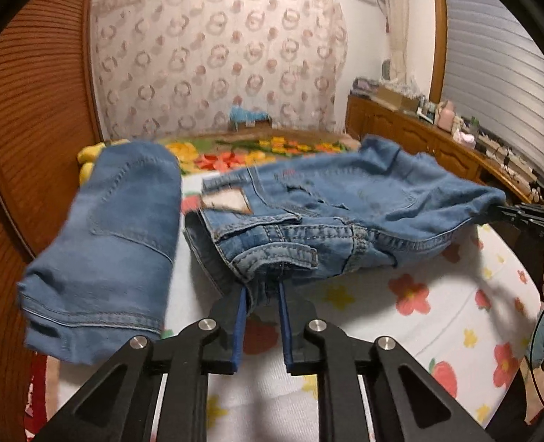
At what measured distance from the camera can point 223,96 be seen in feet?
5.697

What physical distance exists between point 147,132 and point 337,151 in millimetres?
1613

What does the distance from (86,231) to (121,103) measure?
2018 millimetres

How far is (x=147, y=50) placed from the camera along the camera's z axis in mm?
1273

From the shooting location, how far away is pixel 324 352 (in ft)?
0.208

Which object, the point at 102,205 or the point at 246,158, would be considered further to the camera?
the point at 246,158

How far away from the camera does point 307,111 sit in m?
1.993

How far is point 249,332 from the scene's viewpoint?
0.163m

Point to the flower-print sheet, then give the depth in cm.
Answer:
(397, 329), 16.2 cm

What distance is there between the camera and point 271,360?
0.146 m

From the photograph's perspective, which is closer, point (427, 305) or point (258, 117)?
point (427, 305)

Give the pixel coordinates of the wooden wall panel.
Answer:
(29, 127)

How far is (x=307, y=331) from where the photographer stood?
72mm

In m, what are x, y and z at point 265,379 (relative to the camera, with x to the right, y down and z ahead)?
(-0.003, 0.113, 0.134)

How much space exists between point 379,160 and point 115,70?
2.126 m

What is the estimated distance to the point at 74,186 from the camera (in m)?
0.645

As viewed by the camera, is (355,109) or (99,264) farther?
(355,109)

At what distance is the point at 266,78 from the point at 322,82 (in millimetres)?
542

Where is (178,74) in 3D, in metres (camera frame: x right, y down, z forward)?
(-0.765, -1.239, 1.496)
